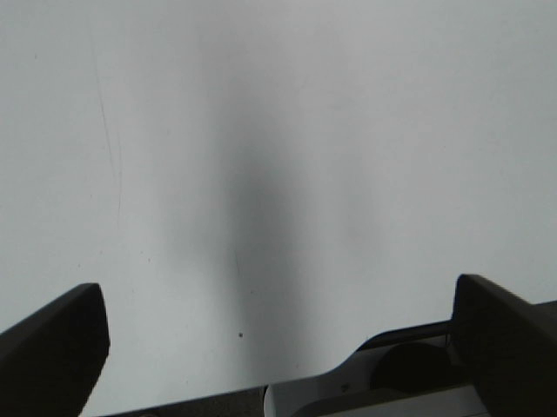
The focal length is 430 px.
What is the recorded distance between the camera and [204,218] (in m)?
0.321

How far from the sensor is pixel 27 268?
0.306 m

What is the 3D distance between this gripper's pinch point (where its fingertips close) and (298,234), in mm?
208

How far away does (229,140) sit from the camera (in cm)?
32.5

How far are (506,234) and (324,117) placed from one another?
174mm

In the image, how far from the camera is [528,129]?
35.3cm

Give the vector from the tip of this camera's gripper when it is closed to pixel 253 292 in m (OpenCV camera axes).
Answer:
(-0.017, 0.046, 0.202)

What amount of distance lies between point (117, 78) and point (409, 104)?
0.735ft

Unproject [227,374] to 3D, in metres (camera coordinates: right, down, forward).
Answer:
(-0.036, 0.137, 0.319)

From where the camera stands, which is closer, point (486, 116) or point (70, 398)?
point (70, 398)

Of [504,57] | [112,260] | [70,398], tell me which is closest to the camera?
[70,398]

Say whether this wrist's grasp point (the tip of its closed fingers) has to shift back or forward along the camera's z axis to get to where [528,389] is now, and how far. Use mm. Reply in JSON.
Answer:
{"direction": "back", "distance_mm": 32}

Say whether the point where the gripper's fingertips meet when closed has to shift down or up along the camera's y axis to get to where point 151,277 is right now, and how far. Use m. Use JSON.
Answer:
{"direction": "down", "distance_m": 0.033}

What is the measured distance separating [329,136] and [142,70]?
5.85 inches

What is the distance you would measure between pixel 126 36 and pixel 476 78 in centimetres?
27.4

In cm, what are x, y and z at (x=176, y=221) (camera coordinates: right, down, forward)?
(-7.5, 2.3, 31.8)

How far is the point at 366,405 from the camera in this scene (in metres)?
0.519

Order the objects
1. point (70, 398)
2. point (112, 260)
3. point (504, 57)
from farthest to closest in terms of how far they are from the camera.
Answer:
point (504, 57)
point (112, 260)
point (70, 398)

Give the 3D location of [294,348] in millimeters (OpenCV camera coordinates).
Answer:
(13, 120, 325)

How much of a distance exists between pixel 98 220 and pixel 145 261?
4.5 cm

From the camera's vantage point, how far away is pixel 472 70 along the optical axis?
1.145 ft

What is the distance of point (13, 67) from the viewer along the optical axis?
309 mm

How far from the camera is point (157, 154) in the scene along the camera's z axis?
31.9 cm

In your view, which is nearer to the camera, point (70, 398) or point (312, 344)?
point (70, 398)

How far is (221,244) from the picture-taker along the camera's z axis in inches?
12.66

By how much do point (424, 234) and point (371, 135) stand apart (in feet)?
0.291
